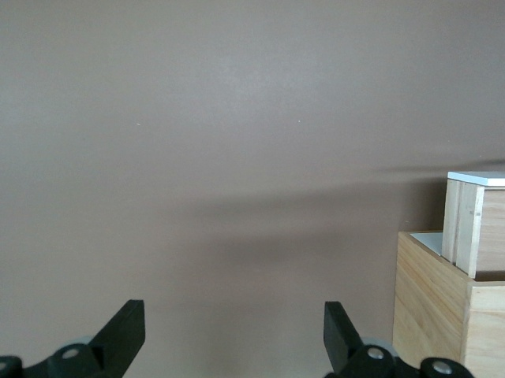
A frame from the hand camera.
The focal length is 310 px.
How much farther forward along the approach axis is the box at (450,314) than the fingertips (inches)? Answer in a sentence.

The axial distance from the jaws to the box at (450,314) is 9 inches.

In the gripper's own frame, what is the left/right and up/down move toward the box at (450,314) (inches)? Answer in a sentence.

To face the box at (450,314) head-on, the hand should translate 11 inches right and 5 inches down.

